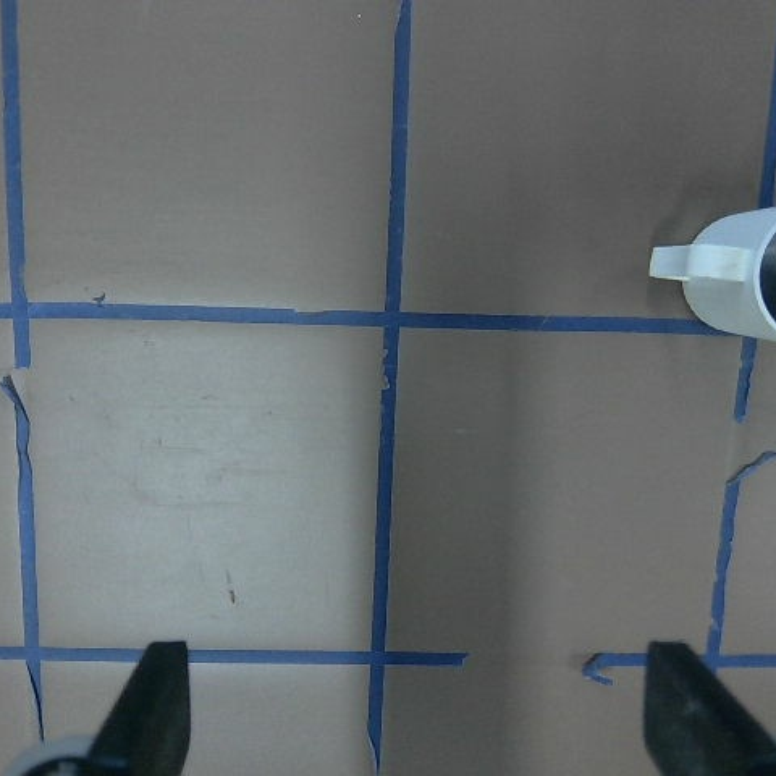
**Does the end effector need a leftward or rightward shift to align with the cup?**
right

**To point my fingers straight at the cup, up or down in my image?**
up

